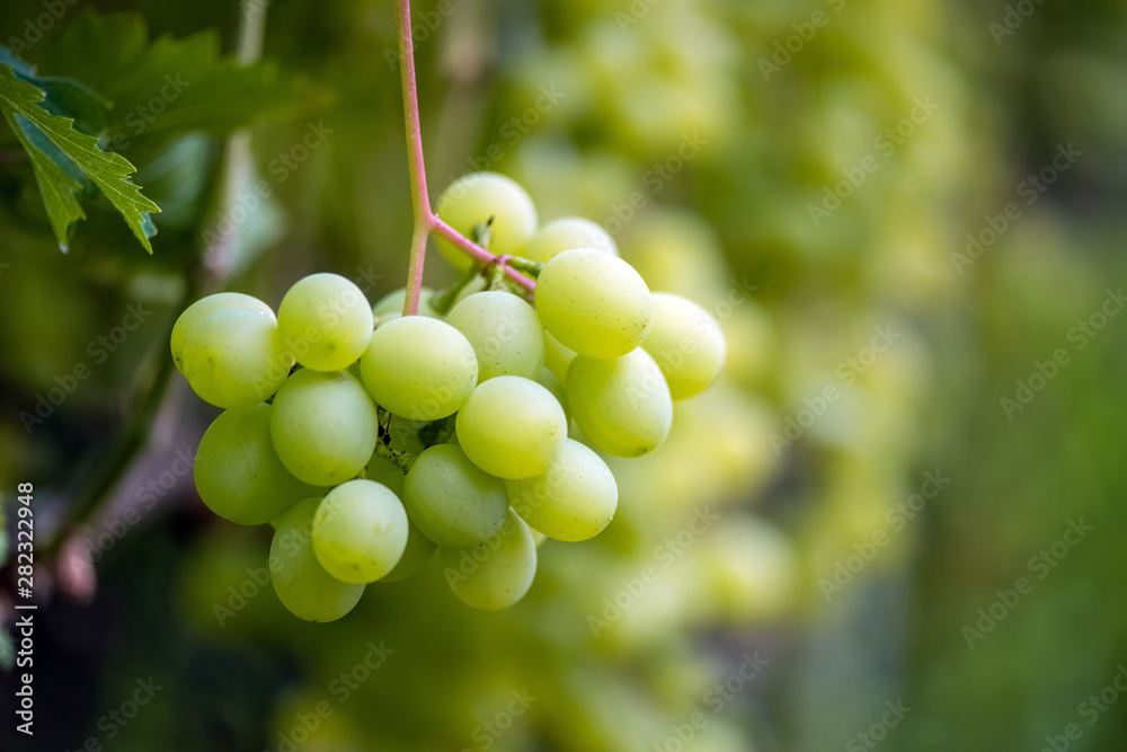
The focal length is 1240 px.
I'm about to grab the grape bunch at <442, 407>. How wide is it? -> 9.7 cm
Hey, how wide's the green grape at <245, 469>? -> 2.1 cm
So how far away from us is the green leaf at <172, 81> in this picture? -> 27.7 cm
